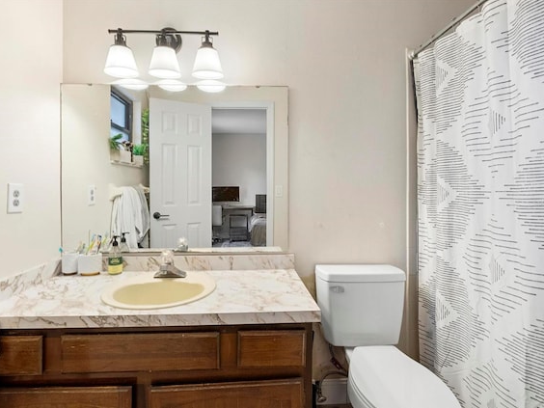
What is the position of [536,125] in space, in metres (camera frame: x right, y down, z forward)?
(0.82, -0.24, 0.98)

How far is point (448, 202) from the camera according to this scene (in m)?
1.42

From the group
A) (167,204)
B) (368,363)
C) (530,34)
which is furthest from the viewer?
(167,204)

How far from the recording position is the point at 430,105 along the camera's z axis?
1547 mm

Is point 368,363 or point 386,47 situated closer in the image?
point 368,363

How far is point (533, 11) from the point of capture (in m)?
0.99

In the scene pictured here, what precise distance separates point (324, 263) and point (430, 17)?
146cm

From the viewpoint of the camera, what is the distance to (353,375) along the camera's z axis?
4.37 ft

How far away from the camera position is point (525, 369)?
1.05 m

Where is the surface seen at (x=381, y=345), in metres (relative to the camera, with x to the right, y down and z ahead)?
(0.53, 0.69, 1.53)

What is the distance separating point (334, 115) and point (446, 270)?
36.9 inches

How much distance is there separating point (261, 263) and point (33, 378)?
1009 mm

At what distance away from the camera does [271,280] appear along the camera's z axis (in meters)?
1.43

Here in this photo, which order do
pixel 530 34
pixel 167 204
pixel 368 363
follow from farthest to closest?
pixel 167 204 → pixel 368 363 → pixel 530 34

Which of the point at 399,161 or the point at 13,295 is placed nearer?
the point at 13,295

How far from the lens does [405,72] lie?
1.70 metres

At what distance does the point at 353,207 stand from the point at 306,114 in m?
0.57

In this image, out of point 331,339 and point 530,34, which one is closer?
point 530,34

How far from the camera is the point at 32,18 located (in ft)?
4.19

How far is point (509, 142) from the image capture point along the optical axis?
1112 millimetres

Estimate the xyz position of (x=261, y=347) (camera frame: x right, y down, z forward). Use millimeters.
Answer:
(-36, 494, 1056)

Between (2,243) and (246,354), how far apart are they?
100cm

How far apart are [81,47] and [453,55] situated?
1.79 m
